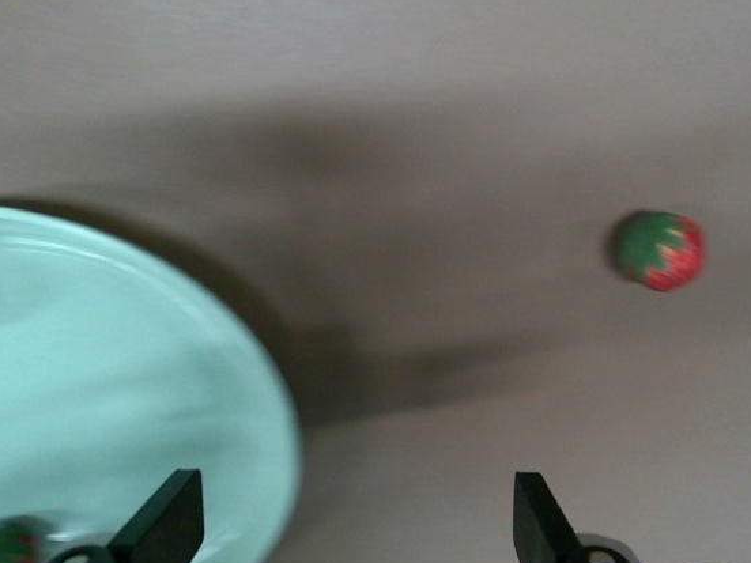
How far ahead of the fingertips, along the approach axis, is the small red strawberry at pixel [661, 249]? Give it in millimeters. 55 mm
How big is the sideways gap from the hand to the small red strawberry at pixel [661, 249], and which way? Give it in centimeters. 12 cm right
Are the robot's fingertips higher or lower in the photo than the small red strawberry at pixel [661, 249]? lower
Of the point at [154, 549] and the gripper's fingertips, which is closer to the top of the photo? the gripper's fingertips
